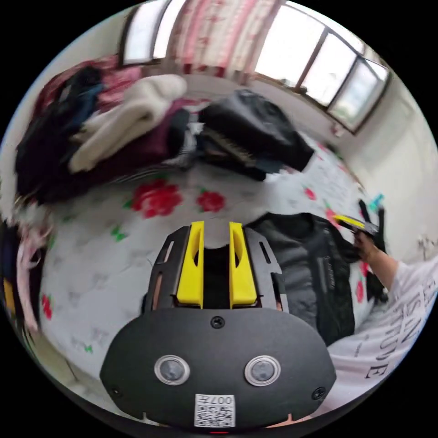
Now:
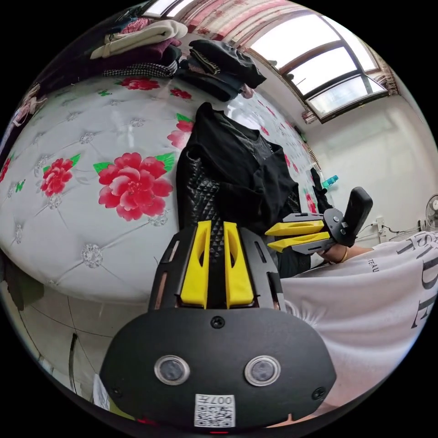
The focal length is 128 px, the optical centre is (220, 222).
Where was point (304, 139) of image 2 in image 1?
[340, 156]
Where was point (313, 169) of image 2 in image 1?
[359, 201]
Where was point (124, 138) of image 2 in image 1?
hidden
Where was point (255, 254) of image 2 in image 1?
moved
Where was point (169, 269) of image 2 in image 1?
on the gripper
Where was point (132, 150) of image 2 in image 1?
hidden
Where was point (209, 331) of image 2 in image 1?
on the gripper
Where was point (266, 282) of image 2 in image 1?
on the gripper
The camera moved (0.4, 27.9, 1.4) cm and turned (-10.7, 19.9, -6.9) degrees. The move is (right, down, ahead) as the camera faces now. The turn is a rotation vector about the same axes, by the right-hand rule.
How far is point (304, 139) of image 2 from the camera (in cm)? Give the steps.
Match in image 1: (340, 156)
Lens distortion: too large to triangulate
Depth ≈ 140.4 cm
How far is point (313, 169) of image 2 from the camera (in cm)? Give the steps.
Match in image 1: (359, 201)
Lens distortion: too large to triangulate
Depth ≈ 90.8 cm
